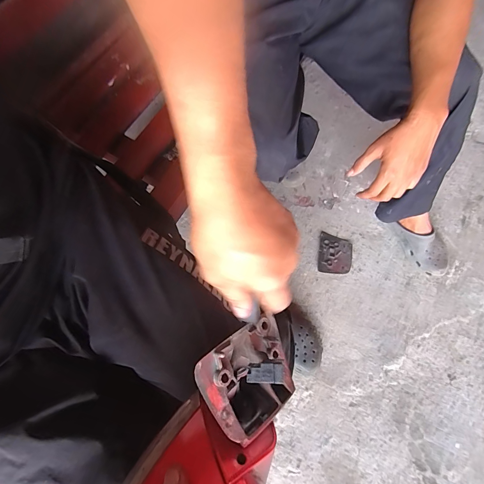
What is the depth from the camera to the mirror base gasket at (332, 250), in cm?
95.9
